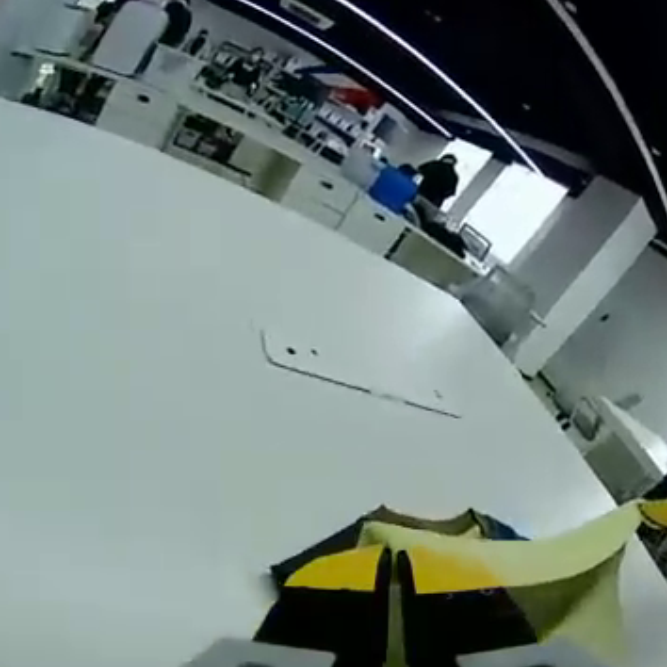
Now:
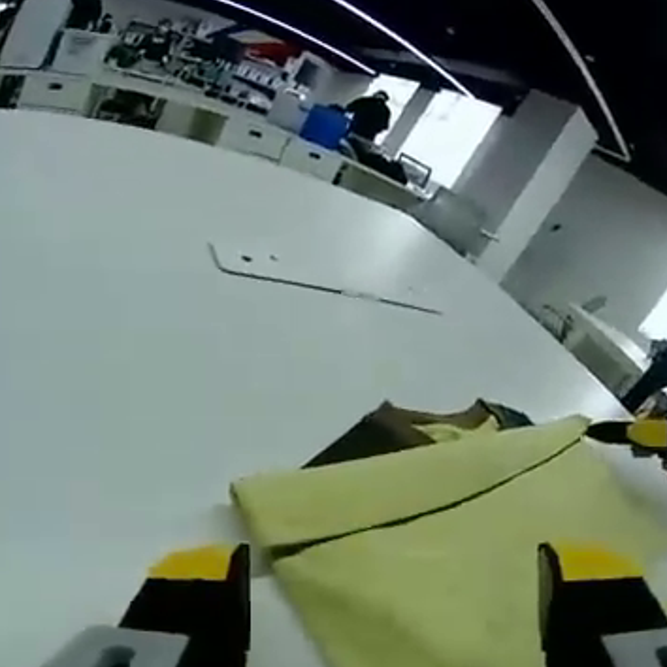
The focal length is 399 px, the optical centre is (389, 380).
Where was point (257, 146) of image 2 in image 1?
[326, 198]
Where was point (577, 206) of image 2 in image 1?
[628, 297]
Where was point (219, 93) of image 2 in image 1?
[299, 130]
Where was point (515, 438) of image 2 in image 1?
[493, 548]
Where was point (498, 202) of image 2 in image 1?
[551, 286]
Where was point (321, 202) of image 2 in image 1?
[372, 283]
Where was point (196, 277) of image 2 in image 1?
[243, 365]
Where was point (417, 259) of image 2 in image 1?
[452, 355]
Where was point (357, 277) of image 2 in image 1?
[388, 376]
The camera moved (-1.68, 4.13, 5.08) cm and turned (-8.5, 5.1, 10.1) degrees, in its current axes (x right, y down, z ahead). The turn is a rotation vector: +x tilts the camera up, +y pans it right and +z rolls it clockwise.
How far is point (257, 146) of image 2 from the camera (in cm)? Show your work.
Same point in image 1: (326, 198)
Lens distortion: too large to triangulate
Estimated depth ~ 182.4 cm
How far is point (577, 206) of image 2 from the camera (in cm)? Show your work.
Same point in image 1: (628, 297)
Lens distortion: too large to triangulate
Estimated depth ~ 438.0 cm
